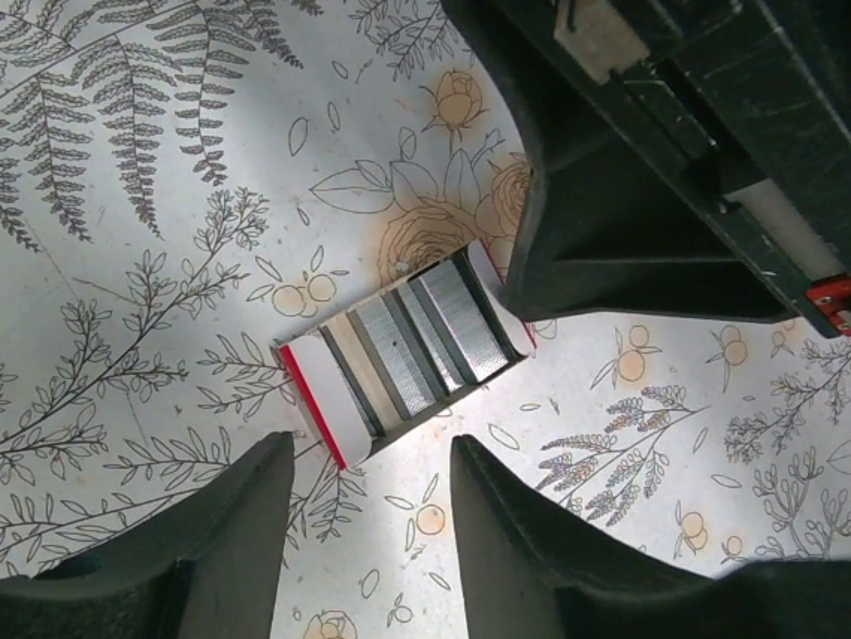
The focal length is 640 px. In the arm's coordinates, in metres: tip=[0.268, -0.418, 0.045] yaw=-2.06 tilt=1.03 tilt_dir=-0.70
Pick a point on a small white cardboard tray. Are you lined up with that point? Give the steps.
Small white cardboard tray: at (311, 382)
Spot straight below the gripper: (340, 444)
Error right in the picture ≈ -0.009 m
Error up in the picture ≈ 0.017 m
Picture right, in the arm's axes = (cos(yaw), sin(yaw)) = (cos(-2.06), sin(-2.06)) = (-0.470, -0.883)
Picture up, in the arm's axes = (-sin(yaw), cos(yaw)) = (0.883, -0.470)
Move = error right × picture right + error up × picture up = -0.009 × (-0.470, -0.883) + 0.017 × (0.883, -0.470) = (0.019, 0.000) m
Goal = tip + move = (0.268, -0.418) + (0.019, 0.000) = (0.287, -0.418) m
Distance to move = √(0.019² + 0.000²) = 0.019 m
Lined up (within 0.02 m)? 0.019 < 0.02, so yes
